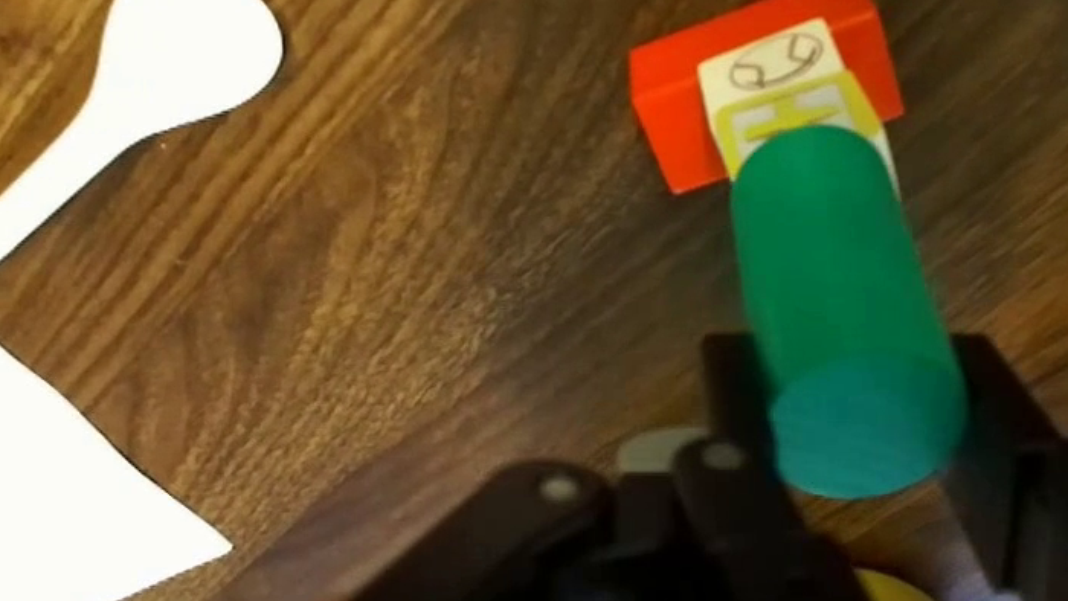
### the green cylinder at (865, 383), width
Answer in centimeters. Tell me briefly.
The real width of the green cylinder at (865, 383) is roughly 3 cm.

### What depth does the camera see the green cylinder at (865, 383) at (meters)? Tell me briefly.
The green cylinder at (865, 383) is at a depth of 0.15 m.

